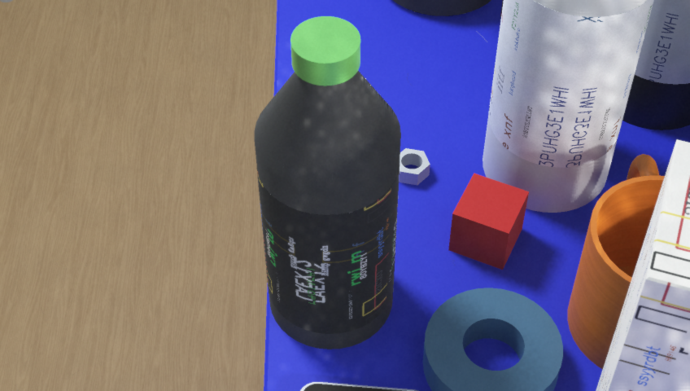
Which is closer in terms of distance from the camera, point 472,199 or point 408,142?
point 472,199

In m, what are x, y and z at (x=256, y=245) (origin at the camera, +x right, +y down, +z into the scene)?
(-0.122, 0.069, 1.558)

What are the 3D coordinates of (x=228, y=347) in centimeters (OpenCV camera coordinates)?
(-15.0, 19.5, 145.1)

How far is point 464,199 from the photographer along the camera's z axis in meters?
0.63

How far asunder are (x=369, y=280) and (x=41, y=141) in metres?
1.22

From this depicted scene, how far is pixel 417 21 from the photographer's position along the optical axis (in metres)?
0.78

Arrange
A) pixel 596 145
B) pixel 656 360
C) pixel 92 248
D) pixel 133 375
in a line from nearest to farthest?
1. pixel 656 360
2. pixel 596 145
3. pixel 133 375
4. pixel 92 248

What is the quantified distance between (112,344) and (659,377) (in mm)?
1119

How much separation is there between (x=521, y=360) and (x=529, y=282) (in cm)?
6.7

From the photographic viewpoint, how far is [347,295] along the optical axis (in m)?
0.57

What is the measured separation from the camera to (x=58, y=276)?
5.004 ft

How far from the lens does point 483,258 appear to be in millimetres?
639

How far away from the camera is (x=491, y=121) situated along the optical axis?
65.1 centimetres

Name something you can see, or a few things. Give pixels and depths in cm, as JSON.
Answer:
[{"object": "nut", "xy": [417, 160], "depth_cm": 68.6}, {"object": "cube", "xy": [487, 221], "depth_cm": 61.9}]

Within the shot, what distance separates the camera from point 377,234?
54.5cm

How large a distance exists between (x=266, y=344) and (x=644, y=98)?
0.914 feet

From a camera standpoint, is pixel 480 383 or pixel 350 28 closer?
pixel 350 28

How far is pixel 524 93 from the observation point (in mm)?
605
